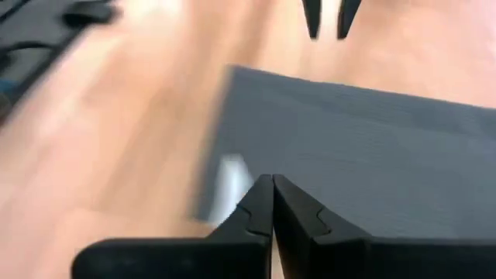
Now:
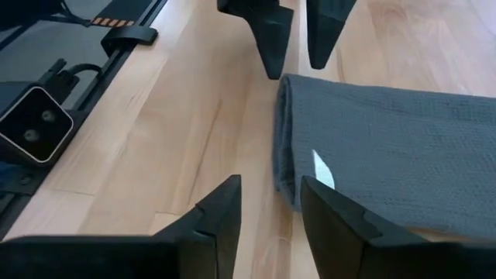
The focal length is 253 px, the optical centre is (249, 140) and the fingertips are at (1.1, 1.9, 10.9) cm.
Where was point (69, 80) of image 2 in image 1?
[2, 57]
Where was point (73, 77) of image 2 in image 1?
[6, 53]
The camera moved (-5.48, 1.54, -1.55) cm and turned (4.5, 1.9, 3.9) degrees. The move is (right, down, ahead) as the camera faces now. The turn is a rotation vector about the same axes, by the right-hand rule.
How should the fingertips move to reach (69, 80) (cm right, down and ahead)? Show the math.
Same point in image 1: (2, 57)
Lens distortion: small
Corrected for the turn = (2, 57) rotated by (-4.5, -1.9, -3.9) degrees = (-14, 93)
Parallax in x = -14 - 69 = -83 px
Pixels from centre = -14 - 249 = -263 px
Depth = (focal length * move right - pixels from centre * move ahead) / parallax = (253 * (-5.48) - (-263) * (-1.55)) / (-83) = (-1386.44 - 407.65) / (-83) = -1794.09 / (-83) = 21.6 cm
Right of the camera ~ -15.6 cm
Down from the camera ~ -5.2 cm
Offset = (right, down, depth) - fingertips = (-15.6, -5.2, 21.6) - (1.1, 1.9, 10.9) = (-16.7, -7.1, 10.7) cm
Between the fingers? no
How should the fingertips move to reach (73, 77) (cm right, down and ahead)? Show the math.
Same point in image 1: (6, 53)
Lens distortion: small
Corrected for the turn = (6, 53) rotated by (-4.5, -1.9, -3.9) degrees = (-10, 89)
Parallax in x = -10 - 73 = -83 px
Pixels from centre = -10 - 249 = -259 px
Depth = (focal length * move right - pixels from centre * move ahead) / parallax = (253 * (-5.48) - (-259) * (-1.55)) / (-83) = (-1386.44 - 401.45) / (-83) = -1787.89 / (-83) = 21.5 cm
Right of the camera ~ -15.2 cm
Down from the camera ~ -5.5 cm
Offset = (right, down, depth) - fingertips = (-15.2, -5.5, 21.5) - (1.1, 1.9, 10.9) = (-16.3, -7.4, 10.6) cm
Between the fingers? no
